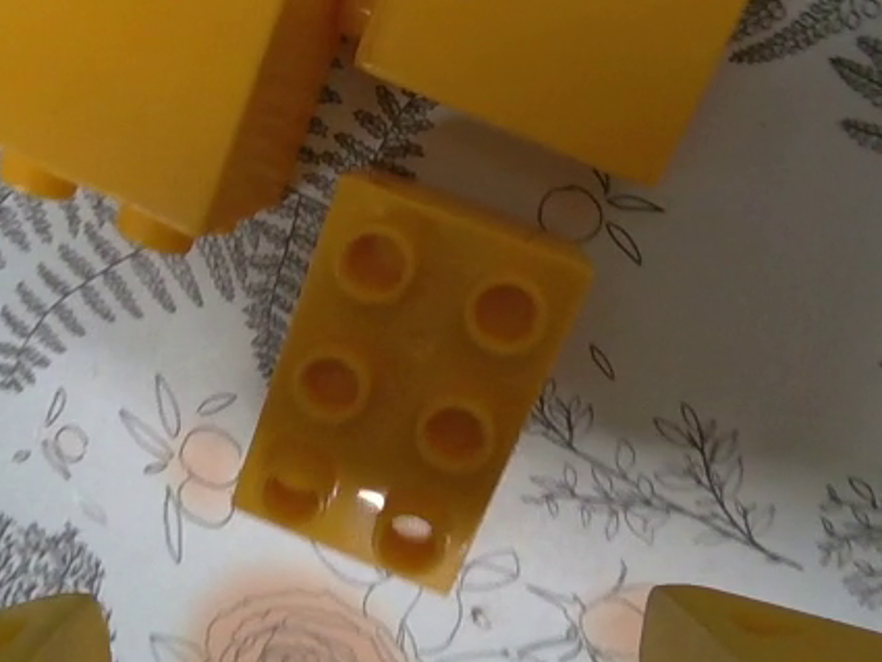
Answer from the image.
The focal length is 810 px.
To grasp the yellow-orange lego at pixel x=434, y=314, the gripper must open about 3.0 cm.
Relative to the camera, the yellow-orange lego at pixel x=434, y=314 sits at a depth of 9.6 cm.
